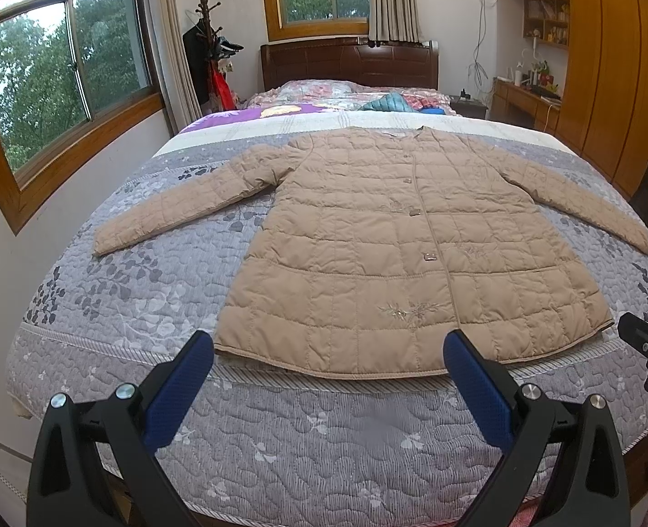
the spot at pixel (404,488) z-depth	16 cm
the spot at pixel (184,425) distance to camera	20 cm
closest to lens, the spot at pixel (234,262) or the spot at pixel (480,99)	the spot at pixel (234,262)
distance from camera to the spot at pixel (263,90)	247 cm
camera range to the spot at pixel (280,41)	211 cm
